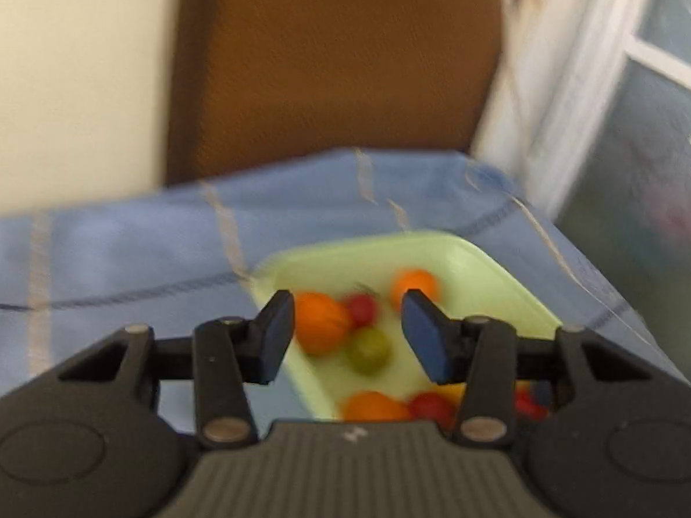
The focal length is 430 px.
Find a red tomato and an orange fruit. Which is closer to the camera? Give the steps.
Red tomato: pixel (361, 304), depth ≈ 27.5 cm
Orange fruit: pixel (322, 320), depth ≈ 24.5 cm
Compare the depths: 24.5 < 27.5
Closer: orange fruit
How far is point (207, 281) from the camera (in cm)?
29.9
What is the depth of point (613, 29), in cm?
41.4
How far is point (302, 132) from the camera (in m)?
0.392
